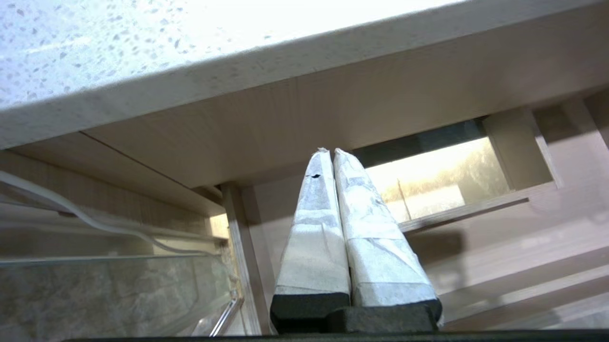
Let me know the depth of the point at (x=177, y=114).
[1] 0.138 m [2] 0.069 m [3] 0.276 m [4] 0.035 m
3
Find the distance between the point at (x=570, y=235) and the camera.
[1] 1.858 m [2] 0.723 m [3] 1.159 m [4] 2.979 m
2
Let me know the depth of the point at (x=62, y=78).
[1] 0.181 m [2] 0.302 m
1
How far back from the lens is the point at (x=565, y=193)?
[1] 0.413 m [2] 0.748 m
2
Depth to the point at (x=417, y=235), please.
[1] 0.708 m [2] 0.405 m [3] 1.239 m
1
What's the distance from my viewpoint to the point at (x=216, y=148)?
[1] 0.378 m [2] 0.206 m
1
